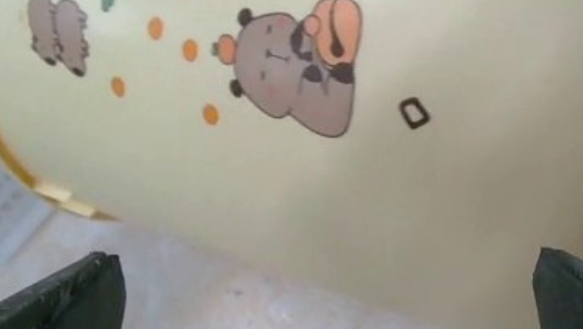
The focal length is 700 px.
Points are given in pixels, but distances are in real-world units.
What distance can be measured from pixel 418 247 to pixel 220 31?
84mm

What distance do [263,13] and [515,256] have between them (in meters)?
0.096

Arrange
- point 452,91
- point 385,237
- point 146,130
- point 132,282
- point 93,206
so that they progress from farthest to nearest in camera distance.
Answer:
point 132,282 → point 93,206 → point 146,130 → point 385,237 → point 452,91

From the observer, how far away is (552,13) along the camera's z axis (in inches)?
6.43

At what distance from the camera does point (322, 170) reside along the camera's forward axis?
0.201m

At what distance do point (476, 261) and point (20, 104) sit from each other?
0.562ft

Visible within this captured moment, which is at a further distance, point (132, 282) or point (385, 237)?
point (132, 282)

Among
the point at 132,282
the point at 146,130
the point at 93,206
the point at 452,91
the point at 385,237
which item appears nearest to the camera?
the point at 452,91

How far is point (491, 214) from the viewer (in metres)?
0.183

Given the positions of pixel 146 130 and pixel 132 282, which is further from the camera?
pixel 132 282

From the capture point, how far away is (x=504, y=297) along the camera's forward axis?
195 mm

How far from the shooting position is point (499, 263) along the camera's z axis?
0.623ft

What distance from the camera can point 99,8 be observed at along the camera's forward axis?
0.225 m

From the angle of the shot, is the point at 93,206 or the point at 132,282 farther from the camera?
the point at 132,282

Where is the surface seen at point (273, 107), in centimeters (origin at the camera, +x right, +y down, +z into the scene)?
(-0.5, -1.6, 20.1)

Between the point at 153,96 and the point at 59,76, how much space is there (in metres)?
0.041

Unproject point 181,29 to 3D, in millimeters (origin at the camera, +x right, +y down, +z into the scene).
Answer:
(-32, -40, 210)

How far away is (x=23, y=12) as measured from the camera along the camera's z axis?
241mm

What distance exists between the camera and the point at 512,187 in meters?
0.178

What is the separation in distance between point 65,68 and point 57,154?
0.041 meters

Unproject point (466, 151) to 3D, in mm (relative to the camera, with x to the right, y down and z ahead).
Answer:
(45, -3, 178)

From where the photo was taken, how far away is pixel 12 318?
0.343 feet

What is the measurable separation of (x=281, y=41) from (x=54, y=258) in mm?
338
